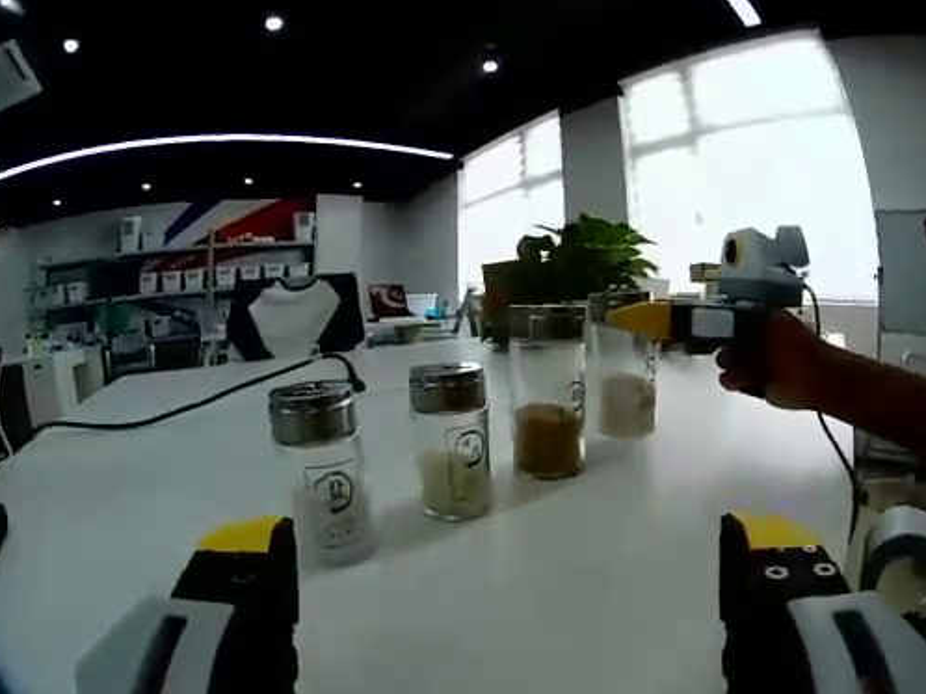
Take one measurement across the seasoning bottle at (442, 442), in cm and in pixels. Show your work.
Physical span: about 4.1 cm
Endpoints: (416, 445), (488, 438)
Span in pixels = sqrt((488 - 416)^2 + (445 - 438)^2) = 72 px
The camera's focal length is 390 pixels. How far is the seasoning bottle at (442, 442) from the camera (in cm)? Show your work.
Distance = focal length * physical span / span in pixels = 390 * 4.1 / 72 = 22.2 cm
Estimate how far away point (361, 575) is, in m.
0.155
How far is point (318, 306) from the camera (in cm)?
113.4
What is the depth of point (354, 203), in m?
4.831
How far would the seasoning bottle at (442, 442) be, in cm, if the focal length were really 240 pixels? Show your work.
Distance = focal length * physical span / span in pixels = 240 * 4.1 / 72 = 13.7 cm
